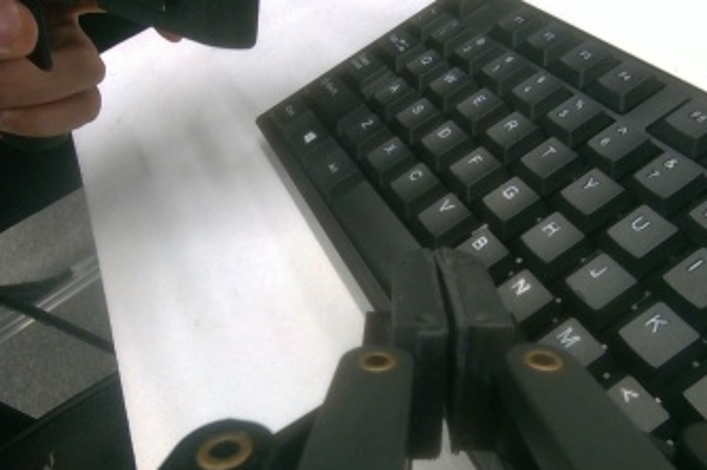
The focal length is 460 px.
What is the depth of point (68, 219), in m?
1.303
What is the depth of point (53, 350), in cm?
107.9
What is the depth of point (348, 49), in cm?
25.3
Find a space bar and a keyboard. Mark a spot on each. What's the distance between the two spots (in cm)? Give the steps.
Space bar: at (379, 236), depth: about 15.4 cm
Keyboard: at (492, 140), depth: about 16.0 cm
Gap in the image plane: about 5.1 cm
Depth gap = 16.0 - 15.4 = 0.6 cm
Distance = sqrt(gap in the image plane^2 + depth gap^2) = sqrt(5.1^2 + 0.6^2) = 5.1 cm
